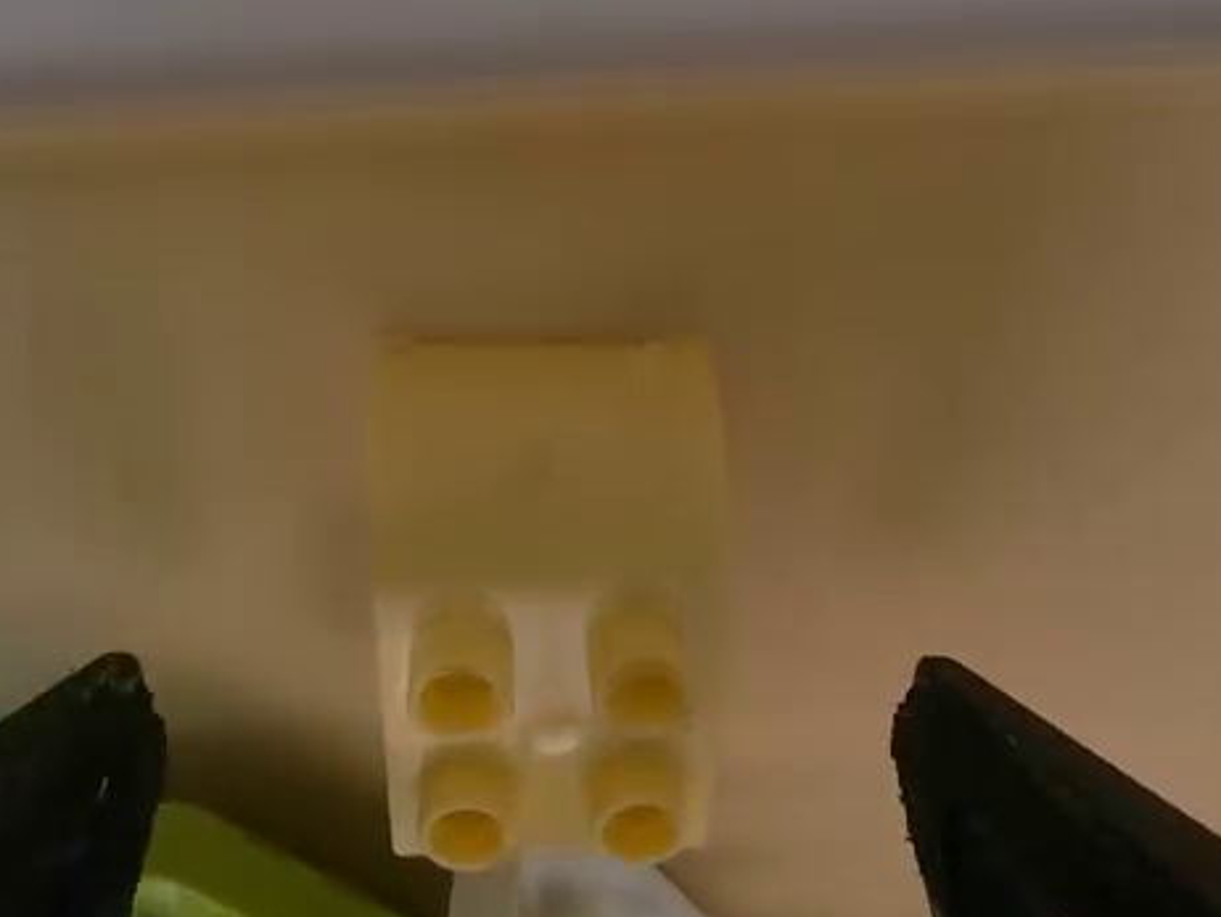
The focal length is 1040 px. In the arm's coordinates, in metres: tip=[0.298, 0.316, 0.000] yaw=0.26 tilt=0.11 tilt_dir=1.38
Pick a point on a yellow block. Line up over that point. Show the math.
Yellow block: pixel (551, 466)
Spot straight below the gripper: (524, 715)
Gap right in the image ≈ 0.003 m
Gap up in the image ≈ 0.022 m
Image right, in the arm's axes = (cos(yaw), sin(yaw)) = (cos(0.26), sin(0.26)) = (0.966, 0.257)
Image up, in the arm's axes = (-sin(yaw), cos(yaw)) = (-0.257, 0.966)
Move = gap right × image right + gap up × image up = 0.003 × (0.966, 0.257) + 0.022 × (-0.257, 0.966) = (-0.003, 0.022) m
Goal = tip + move = (0.298, 0.316) + (-0.003, 0.022) = (0.295, 0.338) m
Distance to move = √((-0.003)² + 0.022²) = 0.022 m
Lined up already (within 0.02 m)? 0.022 ≥ 0.02, so no
